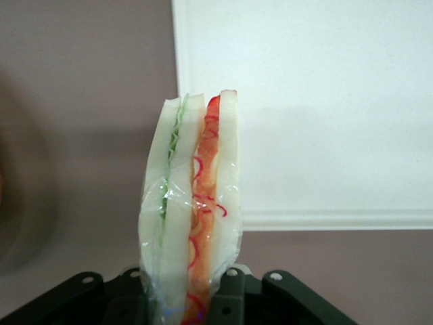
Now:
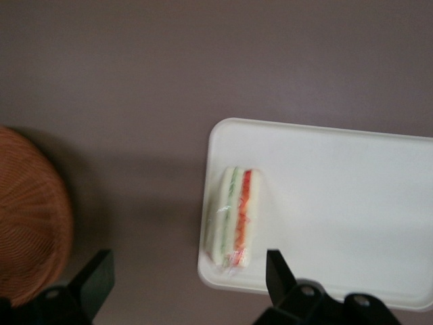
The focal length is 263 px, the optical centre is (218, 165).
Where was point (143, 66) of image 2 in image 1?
out of view
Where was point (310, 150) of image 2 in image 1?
out of view
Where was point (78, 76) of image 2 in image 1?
out of view
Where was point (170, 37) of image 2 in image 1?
out of view
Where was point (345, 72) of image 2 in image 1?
out of view
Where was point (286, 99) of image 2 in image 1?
out of view
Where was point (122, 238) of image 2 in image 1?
[74, 183]
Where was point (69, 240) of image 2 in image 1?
out of view
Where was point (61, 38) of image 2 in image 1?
out of view
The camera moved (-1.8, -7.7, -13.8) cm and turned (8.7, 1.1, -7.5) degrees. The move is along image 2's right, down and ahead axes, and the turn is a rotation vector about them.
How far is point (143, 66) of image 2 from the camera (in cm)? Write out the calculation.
Match in image 1: out of view, so can't triangulate
Depth ≈ 39.2 cm
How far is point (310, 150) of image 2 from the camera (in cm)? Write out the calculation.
Match in image 1: out of view, so can't triangulate
Depth ≈ 39.4 cm
